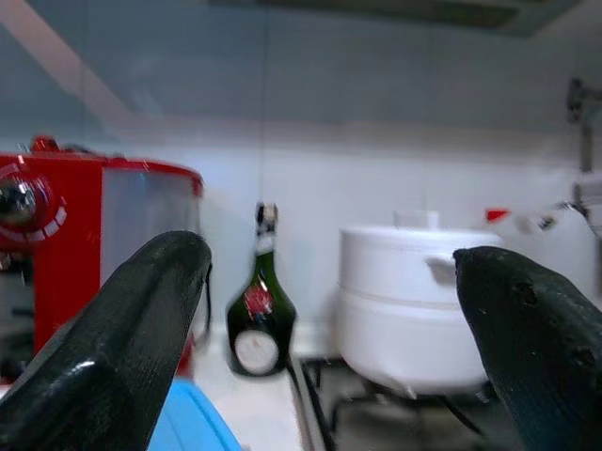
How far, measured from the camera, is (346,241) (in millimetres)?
453

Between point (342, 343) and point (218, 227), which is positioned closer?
point (342, 343)

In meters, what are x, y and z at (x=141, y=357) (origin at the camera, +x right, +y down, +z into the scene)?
(-0.027, 0.023, 0.063)

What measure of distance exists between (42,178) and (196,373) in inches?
12.26

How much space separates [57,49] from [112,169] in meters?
0.348

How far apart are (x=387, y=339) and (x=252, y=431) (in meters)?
0.166

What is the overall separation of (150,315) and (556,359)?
0.070 metres

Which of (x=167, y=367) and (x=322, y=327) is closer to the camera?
(x=167, y=367)

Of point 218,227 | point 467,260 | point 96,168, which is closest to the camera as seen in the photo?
point 467,260

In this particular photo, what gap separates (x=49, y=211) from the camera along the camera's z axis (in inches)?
14.50

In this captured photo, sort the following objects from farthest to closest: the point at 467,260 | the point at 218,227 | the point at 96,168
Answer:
1. the point at 218,227
2. the point at 96,168
3. the point at 467,260

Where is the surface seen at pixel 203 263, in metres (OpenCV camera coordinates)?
(-0.025, 0.011, 0.097)

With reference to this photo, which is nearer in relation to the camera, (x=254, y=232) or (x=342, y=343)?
(x=342, y=343)

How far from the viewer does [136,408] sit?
0.063 meters

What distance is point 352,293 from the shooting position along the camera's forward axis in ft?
1.432

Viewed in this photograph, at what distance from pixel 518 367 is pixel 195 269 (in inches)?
2.81

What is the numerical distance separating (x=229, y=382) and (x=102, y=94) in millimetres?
472

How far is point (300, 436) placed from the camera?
374mm

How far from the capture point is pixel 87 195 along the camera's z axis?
0.374 m

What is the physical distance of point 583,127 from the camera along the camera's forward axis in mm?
717

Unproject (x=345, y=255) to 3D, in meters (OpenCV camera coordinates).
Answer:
(0.052, 0.040, 0.454)

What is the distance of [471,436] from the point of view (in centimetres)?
35.3

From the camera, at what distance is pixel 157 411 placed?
71mm
